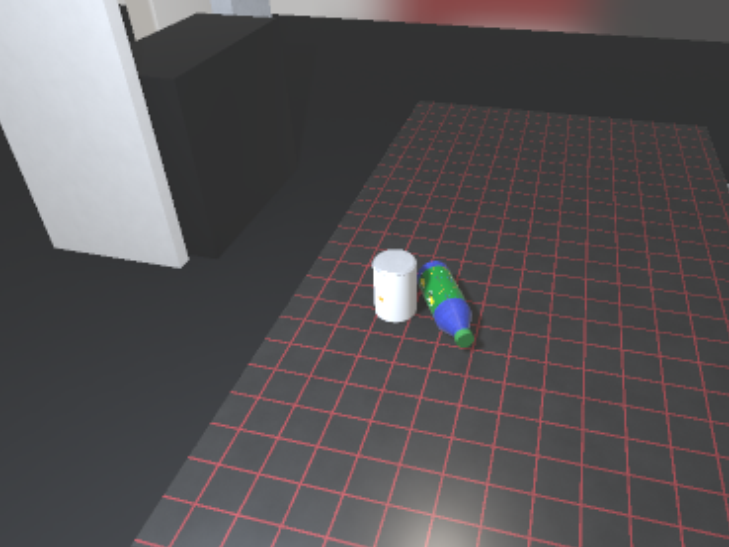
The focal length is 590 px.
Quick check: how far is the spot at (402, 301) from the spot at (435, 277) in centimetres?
7.9cm
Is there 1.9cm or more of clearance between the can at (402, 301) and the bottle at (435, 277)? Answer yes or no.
no
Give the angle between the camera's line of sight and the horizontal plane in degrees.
38°
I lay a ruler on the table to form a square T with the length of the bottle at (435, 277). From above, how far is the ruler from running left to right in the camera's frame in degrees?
9°
